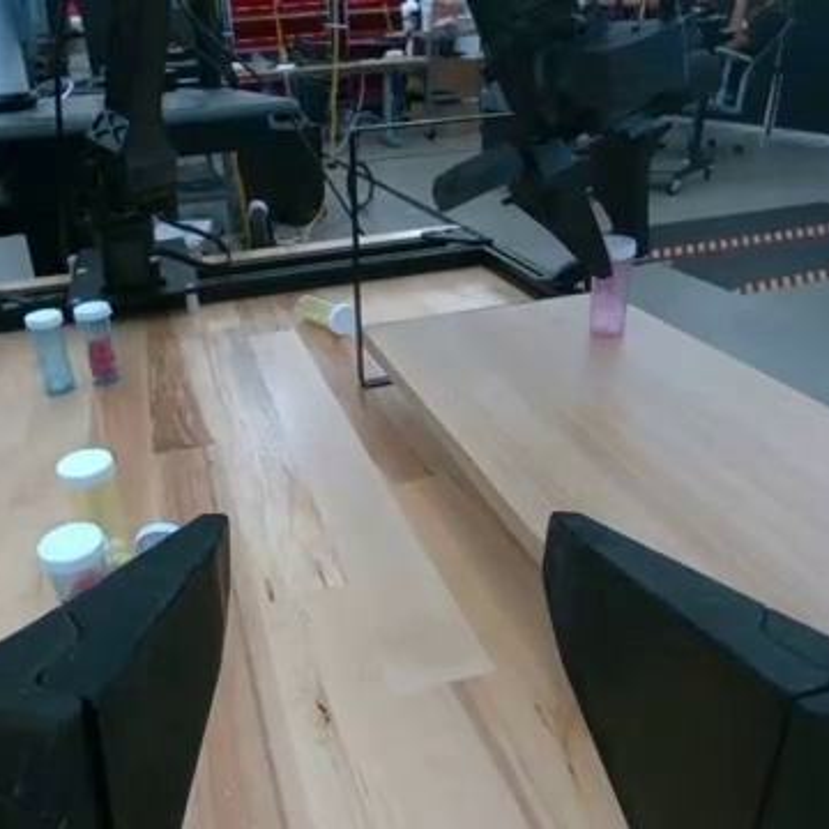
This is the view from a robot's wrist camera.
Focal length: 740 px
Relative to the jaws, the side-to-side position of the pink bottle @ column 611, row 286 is 17.3 cm right.
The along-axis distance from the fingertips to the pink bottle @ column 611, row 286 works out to 37.7 cm.
